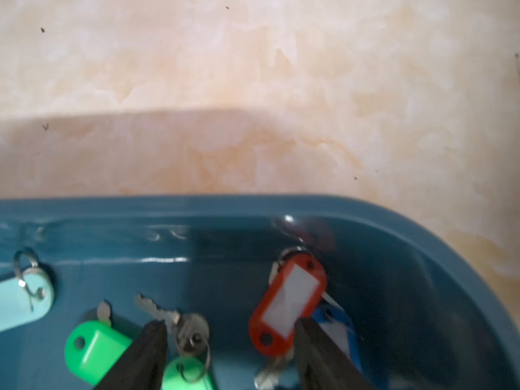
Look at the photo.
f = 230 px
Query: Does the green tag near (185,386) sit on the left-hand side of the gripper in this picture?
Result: Yep.
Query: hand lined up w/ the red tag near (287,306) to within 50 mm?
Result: Yep.
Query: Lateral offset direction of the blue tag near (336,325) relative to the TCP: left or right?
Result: right
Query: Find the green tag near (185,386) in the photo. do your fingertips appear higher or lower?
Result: Higher.
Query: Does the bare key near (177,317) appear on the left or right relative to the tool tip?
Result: left
